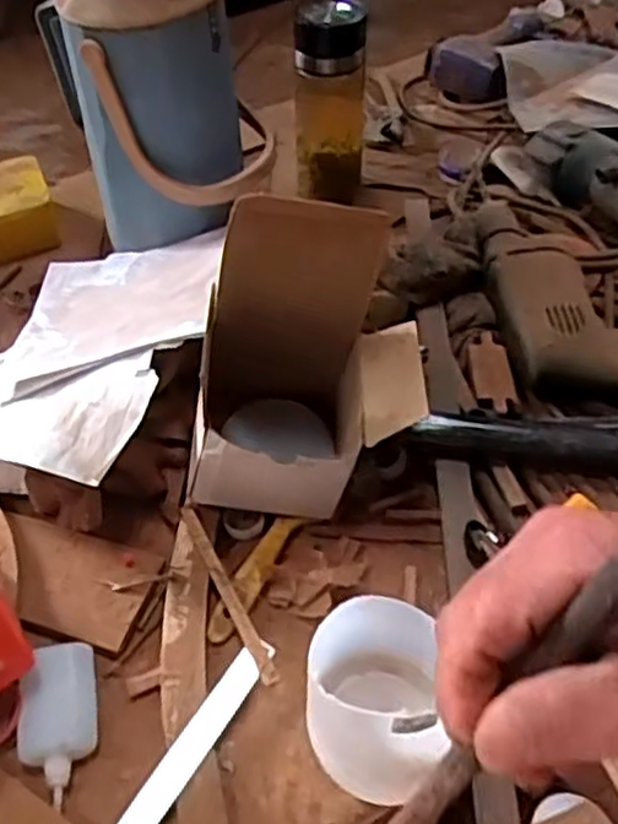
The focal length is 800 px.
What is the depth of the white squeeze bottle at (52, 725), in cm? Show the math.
Edge pixels: (57, 643), (57, 810)
True span ≈ 11.0 cm
Span in pixels = 810 - 643 = 167 px
Distance from the camera = focal length × true span / span in pixels = 800 × 11.0 / 167 = 52.7 cm
